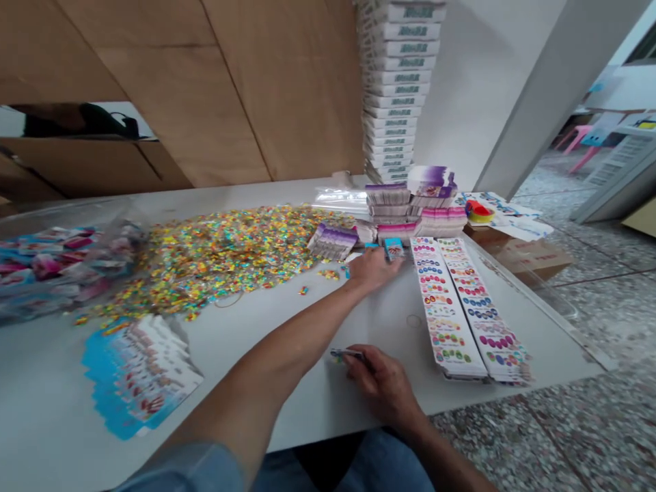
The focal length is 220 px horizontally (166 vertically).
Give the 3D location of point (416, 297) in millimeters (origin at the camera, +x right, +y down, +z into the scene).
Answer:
(202, 155, 467)

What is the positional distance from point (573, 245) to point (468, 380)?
203.8cm

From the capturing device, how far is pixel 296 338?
275 millimetres

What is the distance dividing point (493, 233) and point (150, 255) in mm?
1263

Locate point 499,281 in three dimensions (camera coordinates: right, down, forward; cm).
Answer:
(41.5, 11.3, 47.5)

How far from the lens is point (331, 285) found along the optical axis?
51.4 cm

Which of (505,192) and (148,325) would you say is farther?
(505,192)

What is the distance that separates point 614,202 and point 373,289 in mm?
2336

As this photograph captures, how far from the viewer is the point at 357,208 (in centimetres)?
80.5

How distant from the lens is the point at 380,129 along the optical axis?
67.1 centimetres

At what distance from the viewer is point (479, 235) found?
87.3cm

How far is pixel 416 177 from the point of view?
53.6cm

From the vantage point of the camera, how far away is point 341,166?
3.568ft

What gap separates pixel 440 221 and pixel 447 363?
40.1cm

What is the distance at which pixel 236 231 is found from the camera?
557 mm

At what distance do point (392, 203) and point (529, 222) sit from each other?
2.482 feet

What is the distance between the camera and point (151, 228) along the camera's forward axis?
82.1cm

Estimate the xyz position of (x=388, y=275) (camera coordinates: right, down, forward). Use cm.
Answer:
(12.4, 8.0, 42.9)

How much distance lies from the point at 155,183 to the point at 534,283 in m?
1.82
